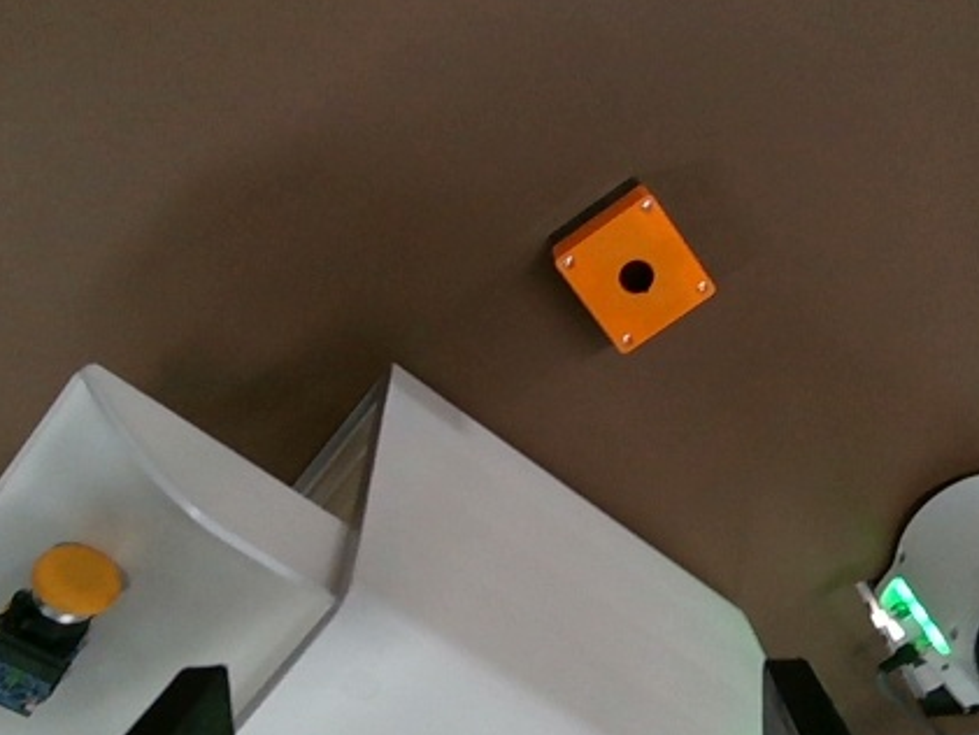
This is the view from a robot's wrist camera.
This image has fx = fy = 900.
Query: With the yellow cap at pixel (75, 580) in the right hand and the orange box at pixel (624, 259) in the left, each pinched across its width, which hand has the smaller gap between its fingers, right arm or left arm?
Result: Right arm.
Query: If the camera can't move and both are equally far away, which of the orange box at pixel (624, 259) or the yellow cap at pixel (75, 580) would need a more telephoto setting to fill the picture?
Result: The yellow cap.
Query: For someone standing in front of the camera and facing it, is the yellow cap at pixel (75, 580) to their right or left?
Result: Right.
